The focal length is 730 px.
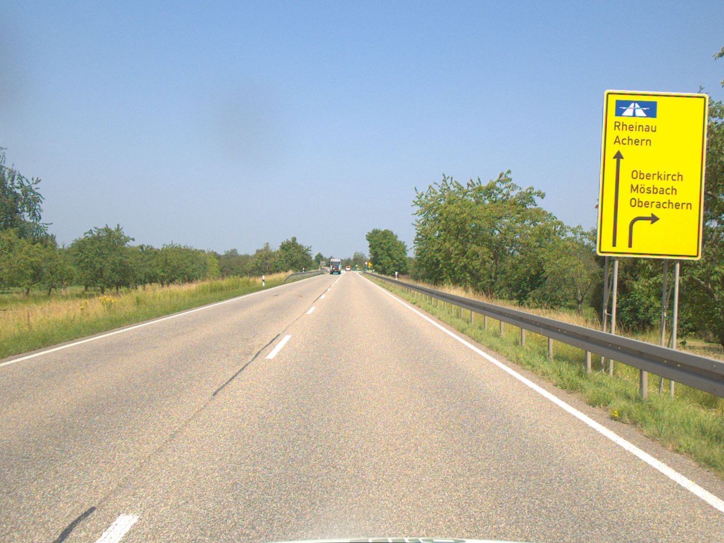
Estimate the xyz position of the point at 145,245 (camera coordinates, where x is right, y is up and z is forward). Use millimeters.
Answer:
(-23552, 2713, 79449)

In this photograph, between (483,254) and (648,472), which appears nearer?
(648,472)

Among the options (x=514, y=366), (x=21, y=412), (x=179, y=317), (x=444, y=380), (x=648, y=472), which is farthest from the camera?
(x=179, y=317)

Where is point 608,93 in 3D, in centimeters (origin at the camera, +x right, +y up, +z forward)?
(413, 284, 1220)

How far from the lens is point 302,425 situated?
285 inches

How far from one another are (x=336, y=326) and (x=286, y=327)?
159 centimetres

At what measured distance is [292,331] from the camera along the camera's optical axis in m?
17.8

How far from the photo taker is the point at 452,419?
7597 millimetres

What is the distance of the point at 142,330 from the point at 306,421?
10.8 metres

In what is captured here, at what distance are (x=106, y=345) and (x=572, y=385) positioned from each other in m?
8.77

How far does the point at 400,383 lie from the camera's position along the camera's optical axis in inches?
390

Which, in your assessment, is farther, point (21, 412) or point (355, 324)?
point (355, 324)

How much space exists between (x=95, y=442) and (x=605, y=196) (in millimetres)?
8929

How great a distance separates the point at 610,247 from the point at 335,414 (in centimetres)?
644

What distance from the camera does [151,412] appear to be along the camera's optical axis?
25.3 ft

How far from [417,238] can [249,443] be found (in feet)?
175

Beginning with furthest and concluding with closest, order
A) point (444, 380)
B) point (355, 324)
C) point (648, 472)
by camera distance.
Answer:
point (355, 324) > point (444, 380) > point (648, 472)

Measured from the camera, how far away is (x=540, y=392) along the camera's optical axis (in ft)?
30.8

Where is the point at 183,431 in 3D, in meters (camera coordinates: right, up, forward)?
(-1.66, -1.43, 6.85)

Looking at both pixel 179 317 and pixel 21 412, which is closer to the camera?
pixel 21 412

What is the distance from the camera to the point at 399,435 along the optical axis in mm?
6813

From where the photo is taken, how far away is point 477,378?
34.1 ft

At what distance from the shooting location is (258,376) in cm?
1024
